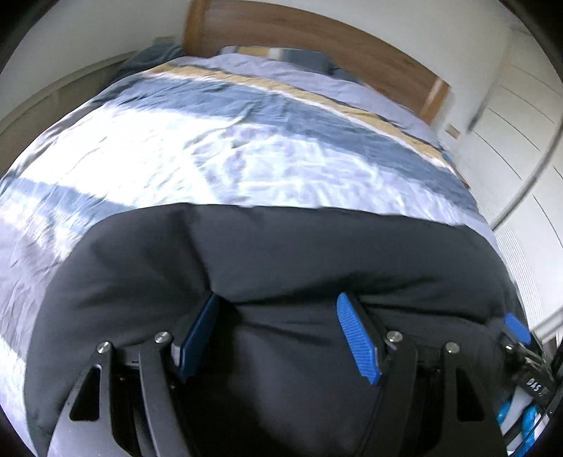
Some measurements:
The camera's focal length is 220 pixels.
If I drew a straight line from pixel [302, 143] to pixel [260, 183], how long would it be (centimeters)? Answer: ~19.7 centimeters
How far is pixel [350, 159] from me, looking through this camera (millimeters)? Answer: ~478 millimeters
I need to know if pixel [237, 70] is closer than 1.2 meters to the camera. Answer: yep
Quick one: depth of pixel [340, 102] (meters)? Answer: ~0.887 meters
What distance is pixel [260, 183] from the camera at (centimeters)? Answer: ~33.4 centimeters
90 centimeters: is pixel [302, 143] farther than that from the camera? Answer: nope
